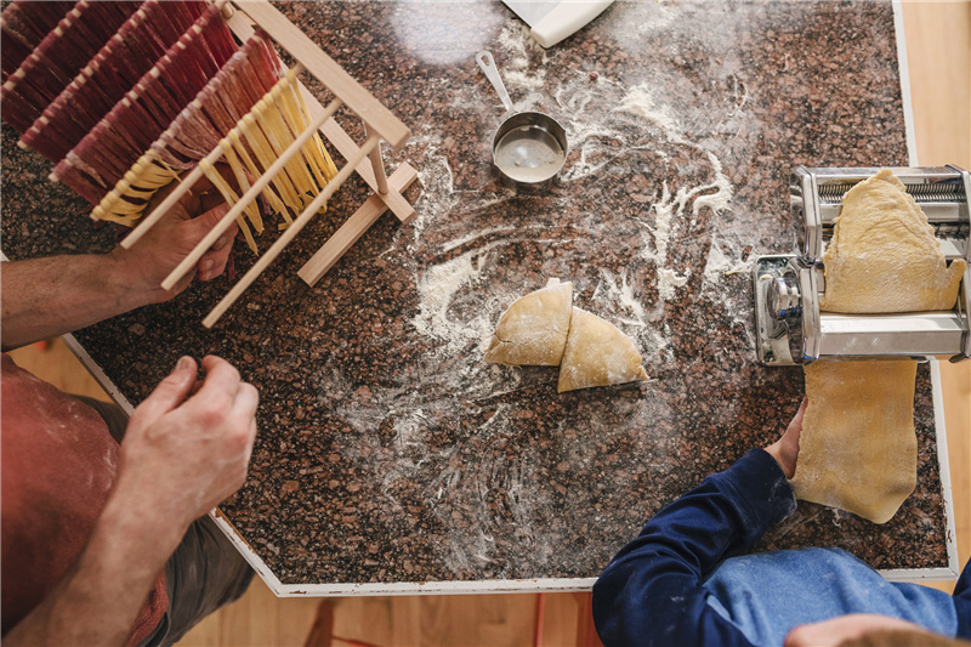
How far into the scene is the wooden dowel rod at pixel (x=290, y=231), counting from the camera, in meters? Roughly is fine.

0.65

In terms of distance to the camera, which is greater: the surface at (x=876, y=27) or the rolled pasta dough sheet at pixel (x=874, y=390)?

surface at (x=876, y=27)

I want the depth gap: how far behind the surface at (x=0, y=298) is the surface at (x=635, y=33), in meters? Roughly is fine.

0.16

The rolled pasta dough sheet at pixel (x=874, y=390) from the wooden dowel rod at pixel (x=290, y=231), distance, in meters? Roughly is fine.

0.67

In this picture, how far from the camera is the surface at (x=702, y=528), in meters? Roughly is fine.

0.78

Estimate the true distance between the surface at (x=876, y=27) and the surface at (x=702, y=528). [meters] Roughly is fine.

0.72

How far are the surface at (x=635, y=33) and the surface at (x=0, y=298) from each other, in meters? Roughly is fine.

0.86

